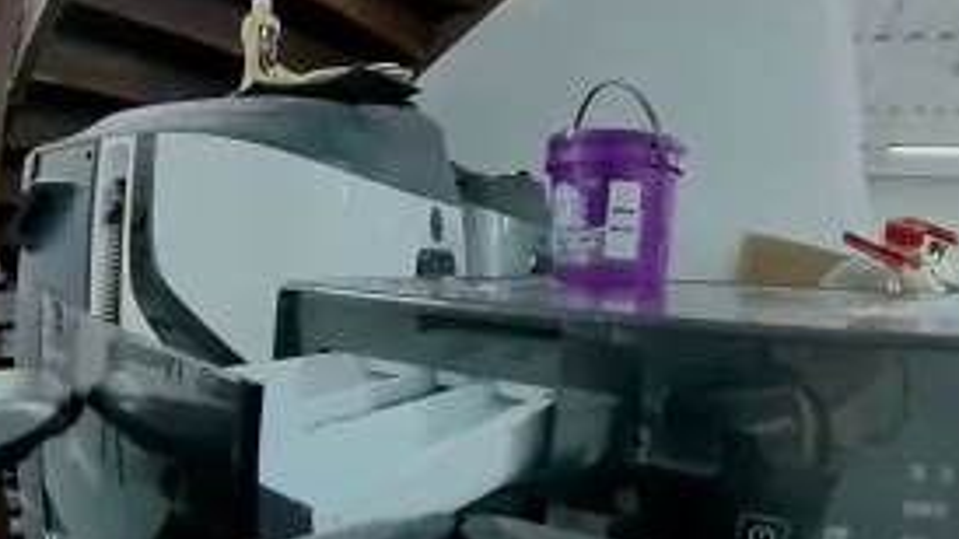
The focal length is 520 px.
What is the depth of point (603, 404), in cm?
19.7
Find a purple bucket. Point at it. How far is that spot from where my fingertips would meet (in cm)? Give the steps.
Where the fingertips would meet: at (430, 506), depth ≈ 10.7 cm
Purple bucket: at (614, 183), depth ≈ 55.6 cm
Ahead = object depth - fingertip depth = 55.6 - 10.7 = 44.9 cm
Right of the fingertips ≈ 17.0 cm
Down from the fingertips ≈ -13.5 cm
Total distance = √(ahead² + right² + down²) = √(44.9² + 17.0² + (-13.5)²) = 49.9 cm
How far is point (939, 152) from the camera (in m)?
4.403
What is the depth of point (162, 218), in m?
0.571
